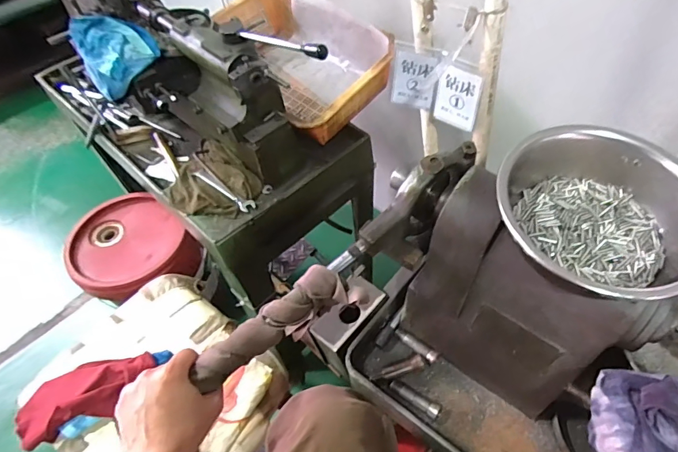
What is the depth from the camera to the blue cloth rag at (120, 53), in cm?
68.9
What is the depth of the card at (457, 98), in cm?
57.5
